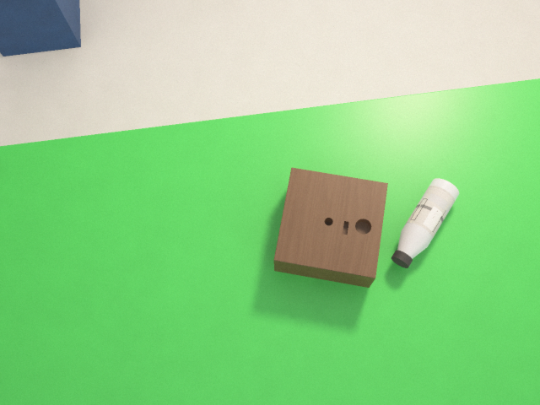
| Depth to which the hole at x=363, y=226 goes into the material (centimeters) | 1.5 |
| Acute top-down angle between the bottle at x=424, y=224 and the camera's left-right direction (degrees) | 56 |
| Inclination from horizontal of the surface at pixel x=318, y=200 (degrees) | 0 |
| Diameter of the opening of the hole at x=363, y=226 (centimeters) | 2.4 |
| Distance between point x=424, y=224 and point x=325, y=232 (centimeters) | 15.7 |
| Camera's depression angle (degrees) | 70 |
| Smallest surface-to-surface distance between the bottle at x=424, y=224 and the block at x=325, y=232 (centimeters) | 2.5 |
